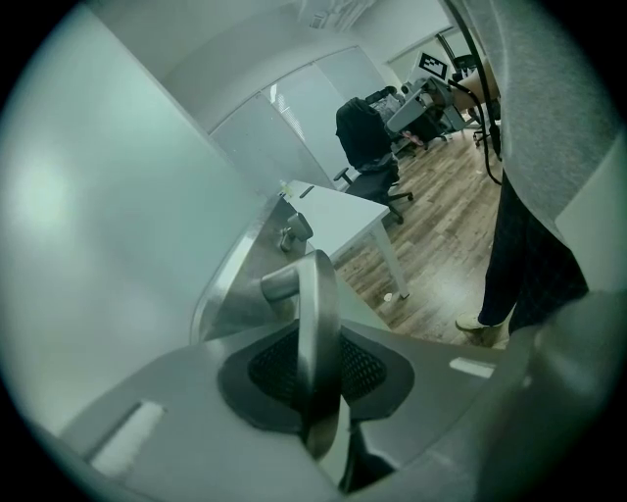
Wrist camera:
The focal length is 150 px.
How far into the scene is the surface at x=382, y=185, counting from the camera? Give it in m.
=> That's 1.12 meters.
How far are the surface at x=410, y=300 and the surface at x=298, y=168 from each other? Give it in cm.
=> They're about 245 centimeters apart.
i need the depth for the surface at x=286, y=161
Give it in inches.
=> Maybe 89 inches.
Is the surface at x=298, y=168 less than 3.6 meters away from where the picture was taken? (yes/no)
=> Yes.
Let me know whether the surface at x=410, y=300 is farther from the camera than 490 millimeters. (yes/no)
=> Yes.
